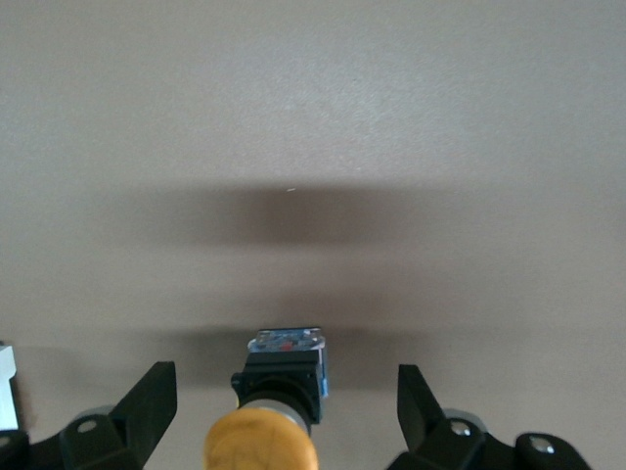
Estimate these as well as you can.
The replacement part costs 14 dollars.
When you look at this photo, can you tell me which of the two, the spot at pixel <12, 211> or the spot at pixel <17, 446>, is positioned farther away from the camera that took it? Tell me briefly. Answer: It's the spot at pixel <12, 211>.
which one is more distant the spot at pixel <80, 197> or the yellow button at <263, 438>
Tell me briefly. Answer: The spot at pixel <80, 197> is the more distant one.
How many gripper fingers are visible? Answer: Two
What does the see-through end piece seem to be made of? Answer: Clear plastic
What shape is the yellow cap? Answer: The yellow cap is round.
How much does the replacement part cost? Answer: The replacement part costs 14 dollars.
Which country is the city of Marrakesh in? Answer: Morocco
